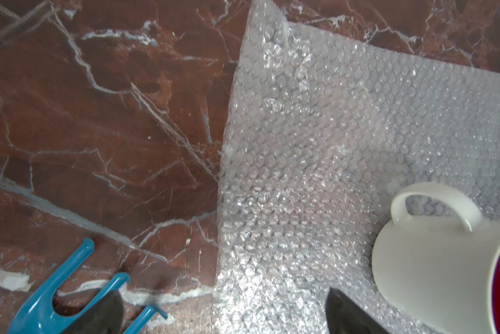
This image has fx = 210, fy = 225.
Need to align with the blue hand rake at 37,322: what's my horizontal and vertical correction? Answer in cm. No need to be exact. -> Left by 12 centimeters, then down by 5 centimeters
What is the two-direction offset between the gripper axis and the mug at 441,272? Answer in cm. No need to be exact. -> Right by 15 centimeters, then down by 3 centimeters
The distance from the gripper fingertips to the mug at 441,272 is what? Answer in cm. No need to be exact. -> 16 centimeters
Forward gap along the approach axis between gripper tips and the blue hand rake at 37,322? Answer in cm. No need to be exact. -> 2 centimeters
